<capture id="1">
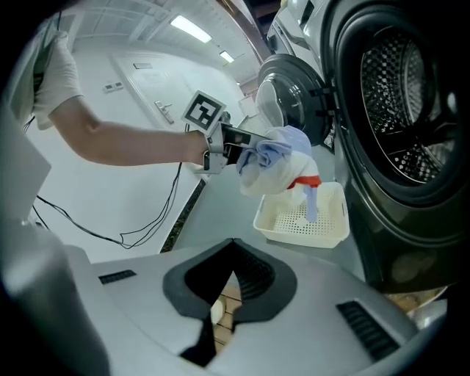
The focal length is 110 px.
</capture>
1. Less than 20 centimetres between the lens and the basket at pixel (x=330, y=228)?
No.
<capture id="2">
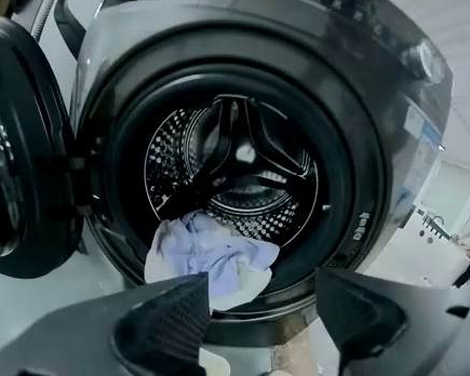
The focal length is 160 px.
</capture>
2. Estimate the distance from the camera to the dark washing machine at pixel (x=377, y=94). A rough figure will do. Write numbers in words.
Thirteen centimetres.
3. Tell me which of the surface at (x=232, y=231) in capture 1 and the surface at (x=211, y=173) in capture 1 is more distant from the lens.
The surface at (x=232, y=231) in capture 1.
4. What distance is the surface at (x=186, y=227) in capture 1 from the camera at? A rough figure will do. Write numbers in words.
Ninety-three centimetres.
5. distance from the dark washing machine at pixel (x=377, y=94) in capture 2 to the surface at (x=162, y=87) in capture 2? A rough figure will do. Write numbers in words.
Twenty-five centimetres.
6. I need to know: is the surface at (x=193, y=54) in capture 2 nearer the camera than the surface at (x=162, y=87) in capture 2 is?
Yes.
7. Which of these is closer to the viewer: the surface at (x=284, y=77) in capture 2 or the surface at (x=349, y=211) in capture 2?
The surface at (x=284, y=77) in capture 2.
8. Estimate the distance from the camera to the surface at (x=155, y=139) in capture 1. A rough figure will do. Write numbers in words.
Nineteen centimetres.
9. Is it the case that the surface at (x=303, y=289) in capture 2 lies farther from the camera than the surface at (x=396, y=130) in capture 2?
Yes.
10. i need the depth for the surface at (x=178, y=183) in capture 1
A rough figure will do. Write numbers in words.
One hundred five centimetres.
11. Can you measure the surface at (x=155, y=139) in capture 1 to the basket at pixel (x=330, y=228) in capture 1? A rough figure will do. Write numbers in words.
Sixty-nine centimetres.
